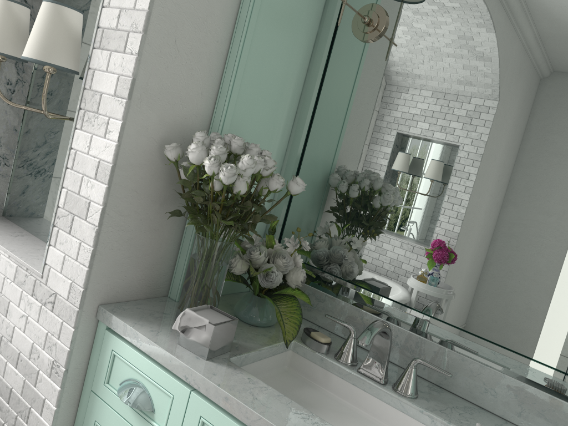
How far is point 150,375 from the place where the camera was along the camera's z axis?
1.44 metres

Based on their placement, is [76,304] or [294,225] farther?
[294,225]

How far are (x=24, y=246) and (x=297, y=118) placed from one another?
1.19 meters

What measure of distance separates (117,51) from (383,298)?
1.23 meters

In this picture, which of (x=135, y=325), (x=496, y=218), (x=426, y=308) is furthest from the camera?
(x=426, y=308)

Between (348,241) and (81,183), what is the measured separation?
0.98m

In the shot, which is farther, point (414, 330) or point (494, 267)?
point (414, 330)

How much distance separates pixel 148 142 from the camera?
1.58 m

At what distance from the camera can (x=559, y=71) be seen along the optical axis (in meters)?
1.54

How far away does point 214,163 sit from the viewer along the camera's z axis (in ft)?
4.62

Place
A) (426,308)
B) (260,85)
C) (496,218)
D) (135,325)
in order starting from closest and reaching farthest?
(135,325)
(496,218)
(426,308)
(260,85)

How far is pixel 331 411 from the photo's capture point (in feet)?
5.02

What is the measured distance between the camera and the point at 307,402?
1550mm

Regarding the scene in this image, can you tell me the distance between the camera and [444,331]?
166 cm

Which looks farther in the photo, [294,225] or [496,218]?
[294,225]

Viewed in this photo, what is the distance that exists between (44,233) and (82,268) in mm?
590

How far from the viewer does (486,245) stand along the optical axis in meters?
1.62

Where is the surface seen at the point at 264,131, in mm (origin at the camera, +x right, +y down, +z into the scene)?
(-75, -241, 1939)

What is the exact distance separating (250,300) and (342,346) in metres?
0.36

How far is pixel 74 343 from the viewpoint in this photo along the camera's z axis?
156 cm

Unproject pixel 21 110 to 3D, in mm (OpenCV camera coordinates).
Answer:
(-1145, -357, 2147)

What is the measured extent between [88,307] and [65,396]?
304 mm

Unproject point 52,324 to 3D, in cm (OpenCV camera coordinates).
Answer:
(-76, 43, 161)
